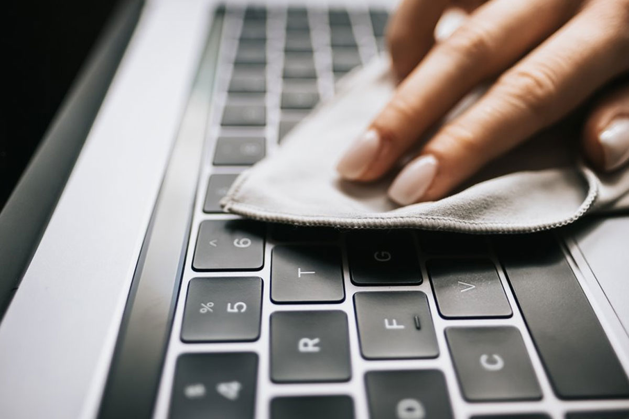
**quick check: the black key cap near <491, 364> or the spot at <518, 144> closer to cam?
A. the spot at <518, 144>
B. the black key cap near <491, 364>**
B

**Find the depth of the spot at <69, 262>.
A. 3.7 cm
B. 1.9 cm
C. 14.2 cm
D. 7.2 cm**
C

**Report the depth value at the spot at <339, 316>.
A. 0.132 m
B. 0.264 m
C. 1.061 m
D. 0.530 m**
A

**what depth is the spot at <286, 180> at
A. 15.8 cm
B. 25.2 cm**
A

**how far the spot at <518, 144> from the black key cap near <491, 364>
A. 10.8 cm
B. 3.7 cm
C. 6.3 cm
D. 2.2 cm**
C

